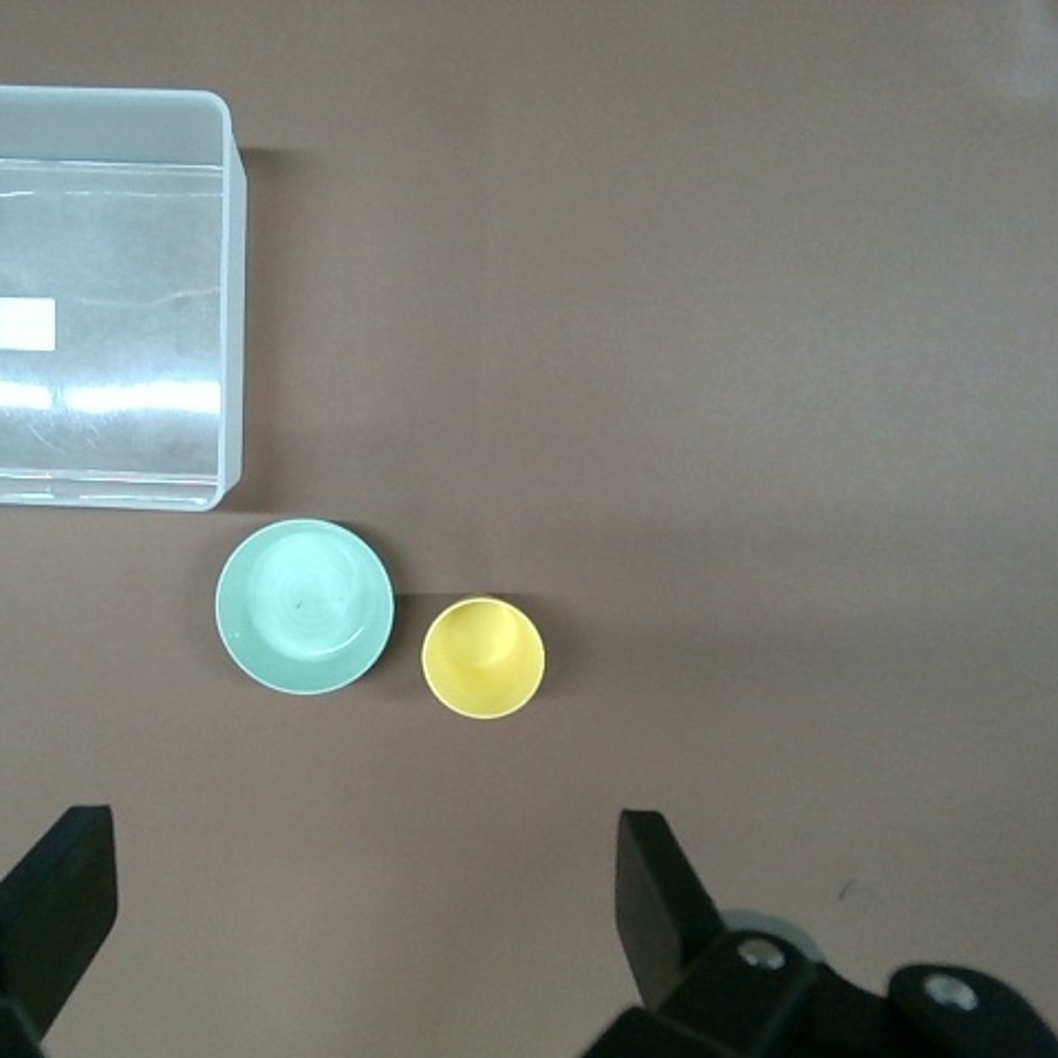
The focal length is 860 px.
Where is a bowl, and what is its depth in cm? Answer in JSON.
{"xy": [305, 607], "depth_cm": 61.5}
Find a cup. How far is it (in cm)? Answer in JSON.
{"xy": [483, 657], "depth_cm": 60.1}
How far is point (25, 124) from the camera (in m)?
0.525
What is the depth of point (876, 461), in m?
0.605
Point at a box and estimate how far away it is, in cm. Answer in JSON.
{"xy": [232, 309], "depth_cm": 53.8}
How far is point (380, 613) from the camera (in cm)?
59.3
